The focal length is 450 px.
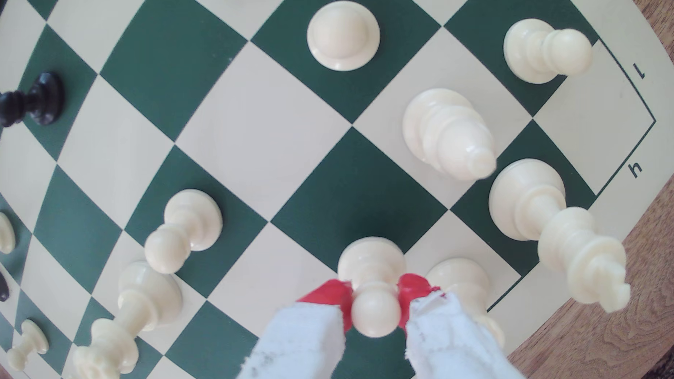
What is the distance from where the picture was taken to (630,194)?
12.2 centimetres

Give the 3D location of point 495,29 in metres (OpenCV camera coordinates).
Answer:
(0.043, -0.044, 0.109)

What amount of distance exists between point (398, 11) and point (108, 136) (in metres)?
0.094

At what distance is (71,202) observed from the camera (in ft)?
0.430

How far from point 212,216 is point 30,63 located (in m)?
0.095

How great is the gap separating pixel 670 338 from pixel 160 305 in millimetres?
219

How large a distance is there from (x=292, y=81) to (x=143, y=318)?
3.29 inches

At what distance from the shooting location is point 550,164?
12.0cm

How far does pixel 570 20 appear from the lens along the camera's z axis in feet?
0.348

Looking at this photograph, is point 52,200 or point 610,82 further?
point 52,200

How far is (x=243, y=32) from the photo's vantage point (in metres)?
0.112

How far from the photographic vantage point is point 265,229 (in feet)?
0.428

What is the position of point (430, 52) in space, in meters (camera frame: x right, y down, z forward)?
(0.025, -0.037, 0.112)

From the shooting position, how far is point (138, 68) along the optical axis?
0.116 meters

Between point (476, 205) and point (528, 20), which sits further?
point (476, 205)

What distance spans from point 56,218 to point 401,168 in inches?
4.88

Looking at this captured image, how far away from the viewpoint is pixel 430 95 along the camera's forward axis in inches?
4.41

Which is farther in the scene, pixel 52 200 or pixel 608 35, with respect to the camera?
pixel 52 200

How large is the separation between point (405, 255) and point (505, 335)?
0.050 m

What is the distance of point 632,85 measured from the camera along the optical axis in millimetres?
110

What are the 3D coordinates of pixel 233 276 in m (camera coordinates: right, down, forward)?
(-0.033, 0.027, 0.136)
